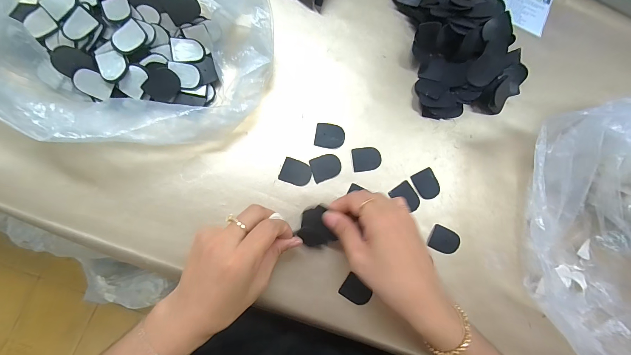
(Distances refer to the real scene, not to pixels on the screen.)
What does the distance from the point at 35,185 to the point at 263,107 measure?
0.242 m

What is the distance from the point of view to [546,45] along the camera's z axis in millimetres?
369

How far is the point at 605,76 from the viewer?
368 millimetres

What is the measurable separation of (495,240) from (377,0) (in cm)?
32.7

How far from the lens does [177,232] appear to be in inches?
11.44

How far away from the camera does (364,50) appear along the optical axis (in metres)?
0.340

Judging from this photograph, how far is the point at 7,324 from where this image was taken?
85.7 centimetres

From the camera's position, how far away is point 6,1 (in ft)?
0.746

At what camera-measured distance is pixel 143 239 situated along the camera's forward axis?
29.0 centimetres

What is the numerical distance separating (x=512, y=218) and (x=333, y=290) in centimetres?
23.4

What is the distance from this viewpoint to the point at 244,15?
0.898 ft

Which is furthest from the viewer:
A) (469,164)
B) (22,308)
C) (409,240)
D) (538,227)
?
(22,308)

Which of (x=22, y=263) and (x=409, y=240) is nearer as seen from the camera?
(x=409, y=240)

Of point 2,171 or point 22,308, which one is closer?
point 2,171

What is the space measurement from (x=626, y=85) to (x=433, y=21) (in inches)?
11.07

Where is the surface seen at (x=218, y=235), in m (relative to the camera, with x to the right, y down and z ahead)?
(-0.079, 0.048, 0.229)

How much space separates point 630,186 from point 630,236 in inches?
2.27

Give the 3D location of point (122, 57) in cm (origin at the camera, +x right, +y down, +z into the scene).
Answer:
(-19.0, -11.8, 27.6)

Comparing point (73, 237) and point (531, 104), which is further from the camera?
point (531, 104)

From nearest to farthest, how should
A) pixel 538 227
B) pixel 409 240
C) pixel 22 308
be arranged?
1. pixel 409 240
2. pixel 538 227
3. pixel 22 308

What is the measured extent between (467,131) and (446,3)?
0.500 feet

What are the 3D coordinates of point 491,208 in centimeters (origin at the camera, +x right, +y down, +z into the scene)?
(21.1, 3.7, 33.6)

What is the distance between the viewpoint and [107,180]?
29.1cm
